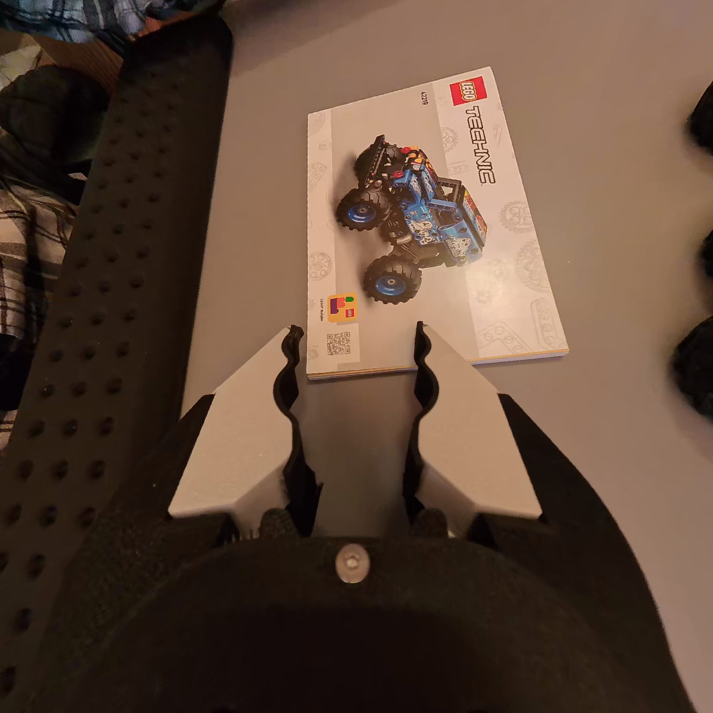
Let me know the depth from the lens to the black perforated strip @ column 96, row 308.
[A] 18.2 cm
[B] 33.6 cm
A

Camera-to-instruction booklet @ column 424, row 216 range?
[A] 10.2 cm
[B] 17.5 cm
B

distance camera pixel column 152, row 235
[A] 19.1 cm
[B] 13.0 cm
A

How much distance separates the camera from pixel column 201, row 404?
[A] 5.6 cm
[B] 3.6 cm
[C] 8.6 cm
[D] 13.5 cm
C

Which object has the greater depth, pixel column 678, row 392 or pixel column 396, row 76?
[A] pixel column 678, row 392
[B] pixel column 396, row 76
B

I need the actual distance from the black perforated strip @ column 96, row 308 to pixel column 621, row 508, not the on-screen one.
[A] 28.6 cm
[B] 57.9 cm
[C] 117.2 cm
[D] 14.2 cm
A

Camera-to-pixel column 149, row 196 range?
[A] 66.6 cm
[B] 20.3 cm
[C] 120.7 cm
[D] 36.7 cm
B

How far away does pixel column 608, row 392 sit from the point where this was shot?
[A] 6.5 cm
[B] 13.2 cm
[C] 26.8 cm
B

